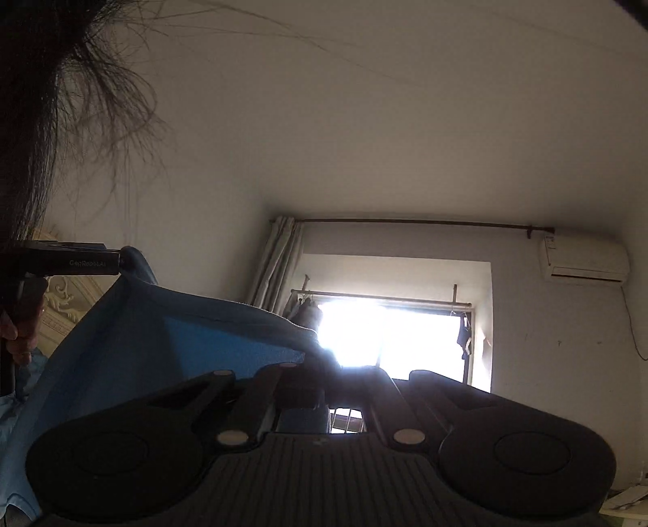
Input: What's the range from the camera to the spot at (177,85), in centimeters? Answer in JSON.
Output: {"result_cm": 136.6}
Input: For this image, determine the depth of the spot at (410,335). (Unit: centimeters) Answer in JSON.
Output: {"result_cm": 259.7}
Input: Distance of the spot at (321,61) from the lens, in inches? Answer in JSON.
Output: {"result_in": 48.7}
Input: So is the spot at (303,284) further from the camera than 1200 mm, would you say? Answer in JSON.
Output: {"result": true}
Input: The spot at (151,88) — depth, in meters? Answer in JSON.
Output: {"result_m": 1.209}
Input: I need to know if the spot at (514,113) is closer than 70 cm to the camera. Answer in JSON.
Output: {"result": false}
